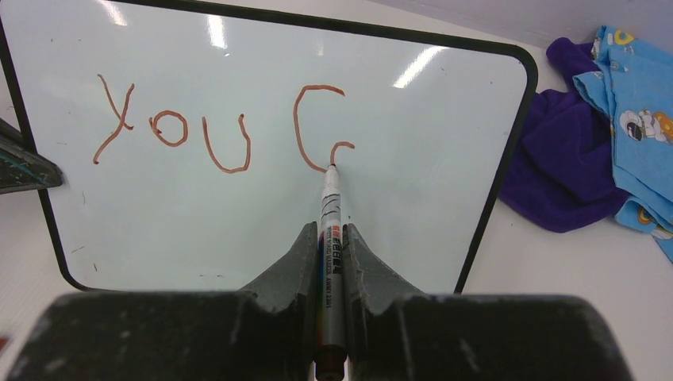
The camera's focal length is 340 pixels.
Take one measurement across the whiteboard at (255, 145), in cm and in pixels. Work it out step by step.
Physical span ≈ 29.5 cm
Opposite edges: (34, 144), (512, 147)
Span in the image = √((512 - 34)² + (147 - 144)²) = 478 px
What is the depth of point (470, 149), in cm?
21.0
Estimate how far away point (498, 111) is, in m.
0.196
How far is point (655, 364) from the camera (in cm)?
29.7
